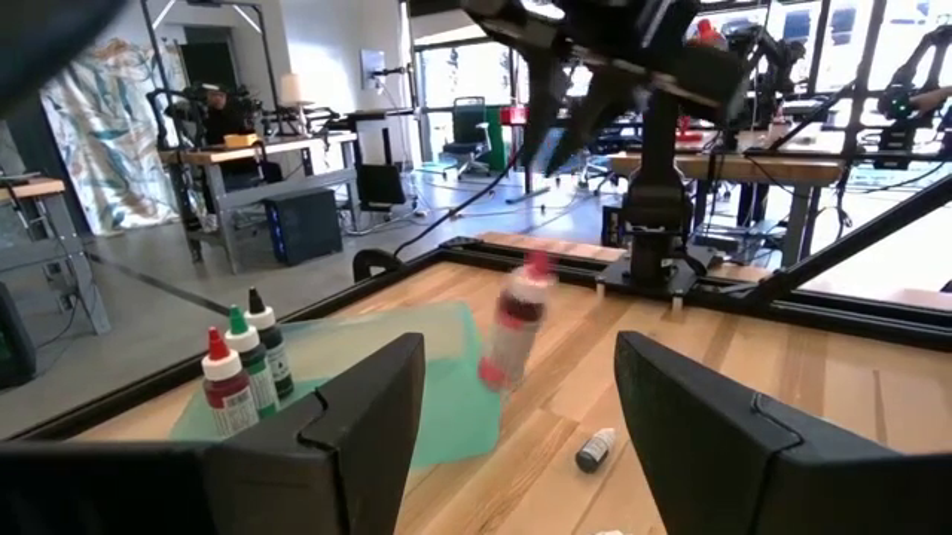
> Vector, fingertips to the red-capped food coloring bottle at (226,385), camera axes x right, y down, z forward, centimetres.
(-21.3, 7.2, 27.6)
